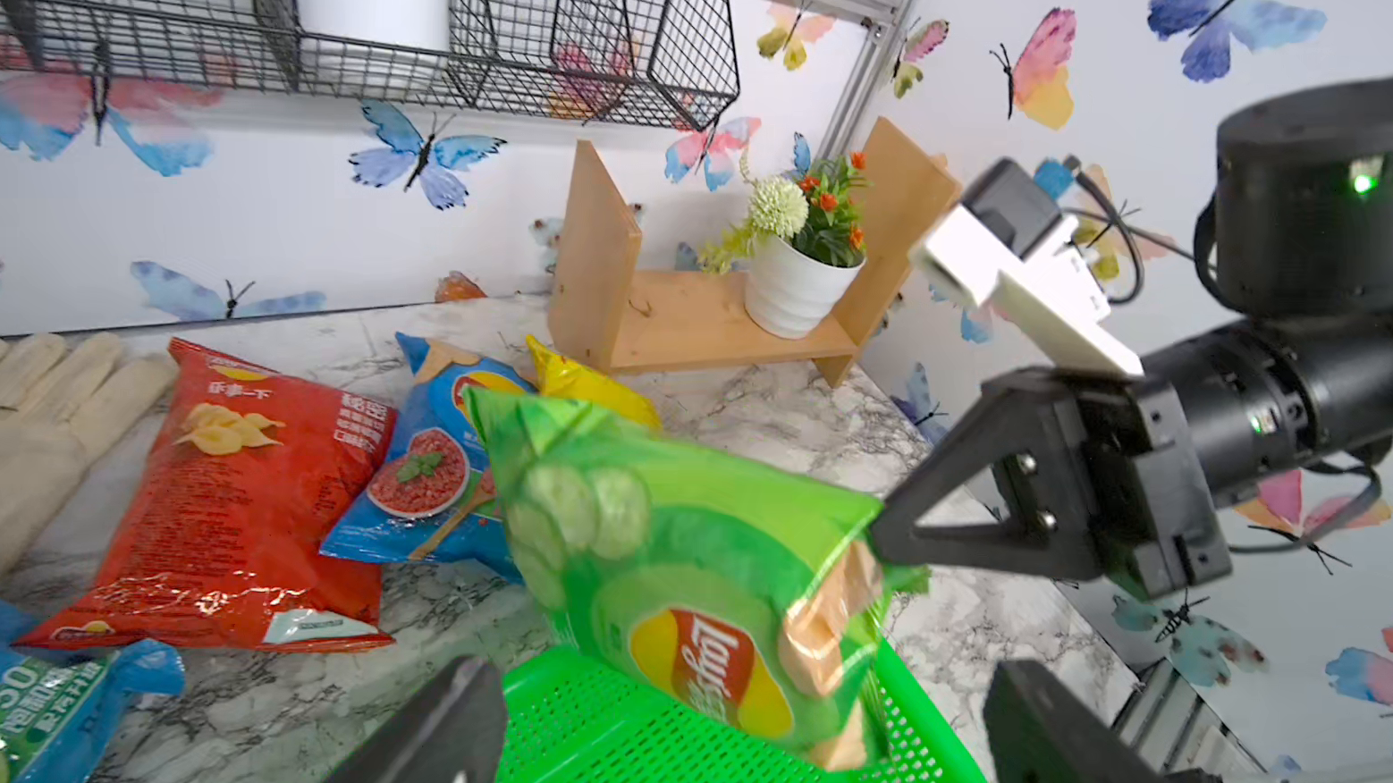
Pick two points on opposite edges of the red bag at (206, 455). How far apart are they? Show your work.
Actual size ≈ 18.9 cm
Opposite edges: (204, 646), (208, 349)
Size in pixels = sqrt((208 - 204)^2 + (646 - 349)^2) = 297 px
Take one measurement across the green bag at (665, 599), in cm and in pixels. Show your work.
Actual size ≈ 9.1 cm
Opposite edges: (639, 679), (716, 451)
Size in pixels = sqrt((716 - 639)^2 + (679 - 451)^2) = 241 px
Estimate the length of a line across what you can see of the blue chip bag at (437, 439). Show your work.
Actual size ≈ 17.4 cm
Opposite edges: (421, 561), (450, 345)
Size in pixels = sqrt((450 - 421)^2 + (561 - 345)^2) = 218 px
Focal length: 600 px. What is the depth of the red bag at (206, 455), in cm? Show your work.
Distance = focal length * actual size / size in pixels = 600 * 18.9 / 297 = 38.2 cm
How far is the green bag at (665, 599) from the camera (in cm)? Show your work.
Distance = focal length * actual size / size in pixels = 600 * 9.1 / 241 = 22.7 cm
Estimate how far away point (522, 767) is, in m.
0.379
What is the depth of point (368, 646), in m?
0.401
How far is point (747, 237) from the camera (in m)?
0.649
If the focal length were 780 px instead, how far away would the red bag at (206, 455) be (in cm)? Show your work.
Distance = focal length * actual size / size in pixels = 780 * 18.9 / 297 = 49.6 cm
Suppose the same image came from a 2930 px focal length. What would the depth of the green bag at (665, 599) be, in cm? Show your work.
Distance = focal length * actual size / size in pixels = 2930 * 9.1 / 241 = 110.6 cm
